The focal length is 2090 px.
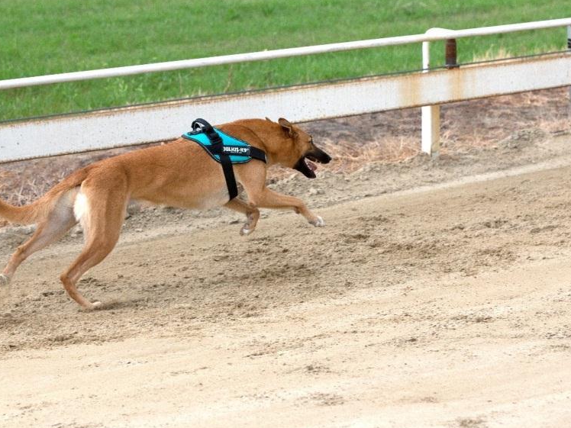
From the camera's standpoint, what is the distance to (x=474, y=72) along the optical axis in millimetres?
17298

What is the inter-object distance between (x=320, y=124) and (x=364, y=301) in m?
8.28

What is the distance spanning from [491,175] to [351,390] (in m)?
8.42

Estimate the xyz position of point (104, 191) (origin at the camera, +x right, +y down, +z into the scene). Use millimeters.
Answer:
(-1064, -130, 12296)

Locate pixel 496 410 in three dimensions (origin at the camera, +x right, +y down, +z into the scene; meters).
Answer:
(0.84, 0.78, 8.32)

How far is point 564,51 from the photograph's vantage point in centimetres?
1830

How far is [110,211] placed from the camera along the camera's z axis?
12350 millimetres

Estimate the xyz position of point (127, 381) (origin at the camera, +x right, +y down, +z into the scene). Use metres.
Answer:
(-0.71, 0.75, 9.41)

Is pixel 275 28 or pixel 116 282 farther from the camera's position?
pixel 275 28

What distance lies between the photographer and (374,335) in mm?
10330

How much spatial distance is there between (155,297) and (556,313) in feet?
9.49

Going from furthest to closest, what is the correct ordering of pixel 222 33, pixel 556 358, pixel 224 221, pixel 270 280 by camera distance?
1. pixel 222 33
2. pixel 224 221
3. pixel 270 280
4. pixel 556 358

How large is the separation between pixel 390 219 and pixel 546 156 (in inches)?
128

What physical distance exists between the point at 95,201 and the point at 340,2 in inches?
974

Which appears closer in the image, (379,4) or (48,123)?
(48,123)

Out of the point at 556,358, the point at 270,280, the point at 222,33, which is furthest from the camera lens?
the point at 222,33

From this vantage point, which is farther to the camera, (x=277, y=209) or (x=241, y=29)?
(x=241, y=29)

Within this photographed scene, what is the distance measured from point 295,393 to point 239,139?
5.20 meters

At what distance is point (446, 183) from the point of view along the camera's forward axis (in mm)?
16730

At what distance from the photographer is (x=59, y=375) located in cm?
972

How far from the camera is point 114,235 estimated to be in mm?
12411

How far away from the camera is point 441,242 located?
13744 mm

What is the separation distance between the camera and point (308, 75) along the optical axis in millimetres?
22902
